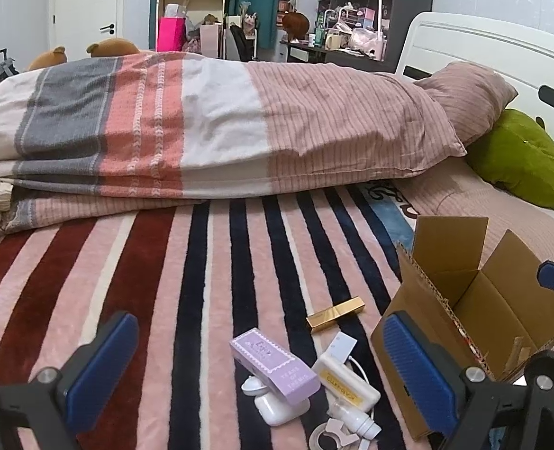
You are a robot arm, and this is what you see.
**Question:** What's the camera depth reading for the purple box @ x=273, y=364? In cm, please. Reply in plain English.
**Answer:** The purple box @ x=273, y=364 sits about 25.6 cm away.

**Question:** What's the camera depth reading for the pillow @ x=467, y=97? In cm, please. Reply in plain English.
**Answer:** The pillow @ x=467, y=97 sits about 52.9 cm away.

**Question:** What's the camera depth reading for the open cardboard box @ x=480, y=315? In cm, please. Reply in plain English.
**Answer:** The open cardboard box @ x=480, y=315 sits about 30.7 cm away.

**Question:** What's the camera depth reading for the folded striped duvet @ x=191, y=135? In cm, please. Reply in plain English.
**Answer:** The folded striped duvet @ x=191, y=135 sits about 51.5 cm away.

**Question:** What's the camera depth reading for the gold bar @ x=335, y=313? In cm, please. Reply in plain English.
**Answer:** The gold bar @ x=335, y=313 sits about 36.6 cm away.

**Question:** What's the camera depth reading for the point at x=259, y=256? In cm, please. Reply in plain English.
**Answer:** The point at x=259, y=256 sits about 46.1 cm away.

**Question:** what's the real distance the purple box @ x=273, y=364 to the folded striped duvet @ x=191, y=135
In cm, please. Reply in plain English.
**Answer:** It's about 42.8 cm.

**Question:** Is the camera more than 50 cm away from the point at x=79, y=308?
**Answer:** no

